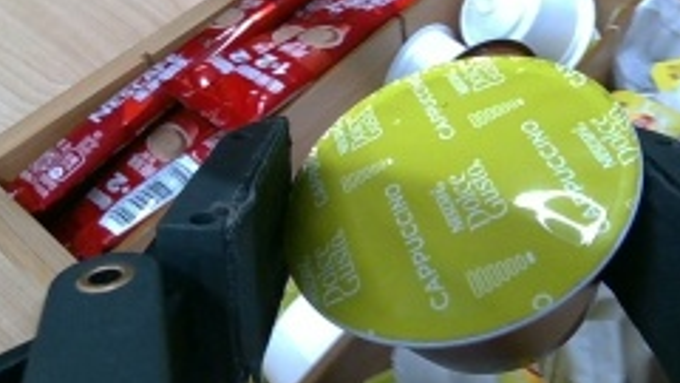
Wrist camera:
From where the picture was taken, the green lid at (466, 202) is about 7 cm away.
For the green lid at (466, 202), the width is 5 cm.
